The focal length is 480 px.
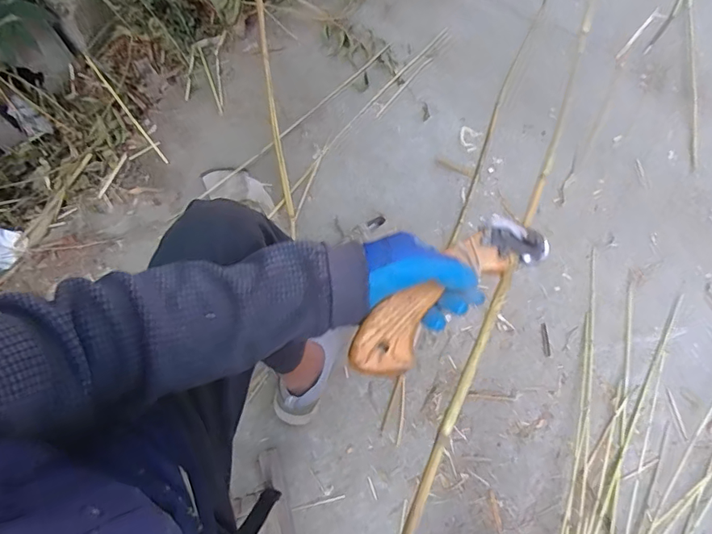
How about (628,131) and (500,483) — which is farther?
(628,131)

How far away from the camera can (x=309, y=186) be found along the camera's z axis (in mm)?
1008

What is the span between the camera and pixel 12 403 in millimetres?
287

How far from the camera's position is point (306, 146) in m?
1.046

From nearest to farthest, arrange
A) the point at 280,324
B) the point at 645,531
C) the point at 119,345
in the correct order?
the point at 119,345 → the point at 280,324 → the point at 645,531

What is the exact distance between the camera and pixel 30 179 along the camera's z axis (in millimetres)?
961

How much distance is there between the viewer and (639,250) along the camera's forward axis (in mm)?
993

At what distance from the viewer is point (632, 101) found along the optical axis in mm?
1106

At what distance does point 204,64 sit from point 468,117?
0.605 m

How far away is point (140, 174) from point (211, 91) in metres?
0.251

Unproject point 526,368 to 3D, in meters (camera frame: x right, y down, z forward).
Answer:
(0.322, 0.191, 0.913)

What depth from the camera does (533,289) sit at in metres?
0.958

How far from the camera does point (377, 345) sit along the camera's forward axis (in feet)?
1.297

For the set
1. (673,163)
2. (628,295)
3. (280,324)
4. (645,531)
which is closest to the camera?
(280,324)

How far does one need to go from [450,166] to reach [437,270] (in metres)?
0.695

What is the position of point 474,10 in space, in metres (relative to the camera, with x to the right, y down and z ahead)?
(0.289, -0.628, 1.185)

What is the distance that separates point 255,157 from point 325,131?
168mm

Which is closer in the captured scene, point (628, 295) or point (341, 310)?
point (341, 310)

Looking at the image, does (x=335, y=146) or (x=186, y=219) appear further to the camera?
(x=335, y=146)

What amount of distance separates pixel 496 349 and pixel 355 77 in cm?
67.0

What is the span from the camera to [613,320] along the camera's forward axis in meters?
0.946

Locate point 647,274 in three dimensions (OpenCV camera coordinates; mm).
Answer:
(586, 15, 974)

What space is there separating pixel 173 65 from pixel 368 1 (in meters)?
0.487
